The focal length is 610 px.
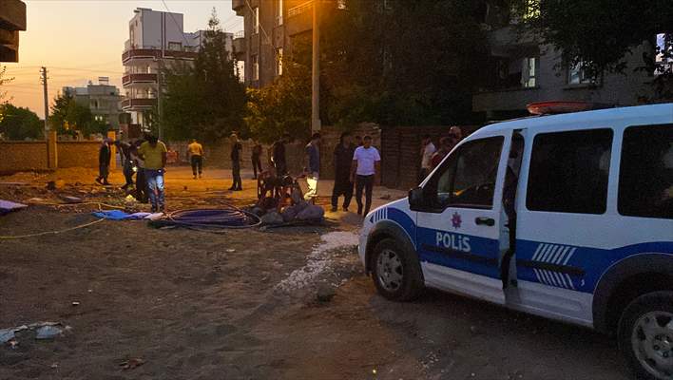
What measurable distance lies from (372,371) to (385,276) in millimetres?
1840

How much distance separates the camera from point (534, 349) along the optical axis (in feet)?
15.7

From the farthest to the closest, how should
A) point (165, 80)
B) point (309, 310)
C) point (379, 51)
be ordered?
point (165, 80) > point (379, 51) > point (309, 310)

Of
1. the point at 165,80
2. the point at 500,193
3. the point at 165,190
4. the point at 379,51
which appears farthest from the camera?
the point at 165,80

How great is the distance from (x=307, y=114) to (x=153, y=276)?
1644 cm

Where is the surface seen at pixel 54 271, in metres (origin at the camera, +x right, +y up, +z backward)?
(-3.47, -1.00, -7.54)

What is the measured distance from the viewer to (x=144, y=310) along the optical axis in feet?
20.2

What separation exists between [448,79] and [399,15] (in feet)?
13.3

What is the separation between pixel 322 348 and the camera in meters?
4.96

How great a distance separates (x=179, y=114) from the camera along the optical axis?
3628 cm

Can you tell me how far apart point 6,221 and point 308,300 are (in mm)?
7128

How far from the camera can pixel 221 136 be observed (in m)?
35.3

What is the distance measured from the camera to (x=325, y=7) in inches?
886

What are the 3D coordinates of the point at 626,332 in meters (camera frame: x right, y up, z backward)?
(1.91, -0.94, -4.02)

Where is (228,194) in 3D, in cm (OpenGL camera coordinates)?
(-305, -12, -1731)

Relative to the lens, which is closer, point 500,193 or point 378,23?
point 500,193

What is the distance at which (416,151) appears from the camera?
17.6 metres

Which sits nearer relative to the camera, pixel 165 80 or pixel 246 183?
pixel 246 183

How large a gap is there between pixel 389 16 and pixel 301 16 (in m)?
8.53

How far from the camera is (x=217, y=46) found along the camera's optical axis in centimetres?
3619

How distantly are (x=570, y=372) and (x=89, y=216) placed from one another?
9861 millimetres

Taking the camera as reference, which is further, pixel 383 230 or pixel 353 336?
pixel 383 230

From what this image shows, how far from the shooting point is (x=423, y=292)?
20.2 feet
